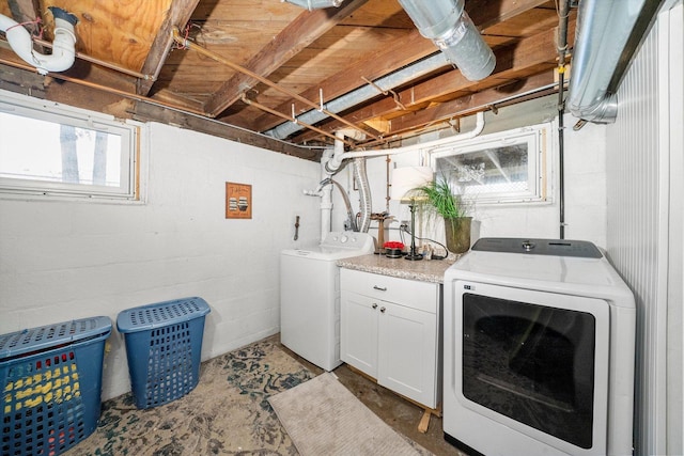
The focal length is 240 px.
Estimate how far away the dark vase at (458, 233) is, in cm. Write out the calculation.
Endpoints: (458, 217), (458, 254)
True span ~ 28.3 cm
Span in pixels = 254 - 217 = 37 px
Distance from the camera = focal length * true span / span in pixels = 240 * 28.3 / 37 = 183.6 cm
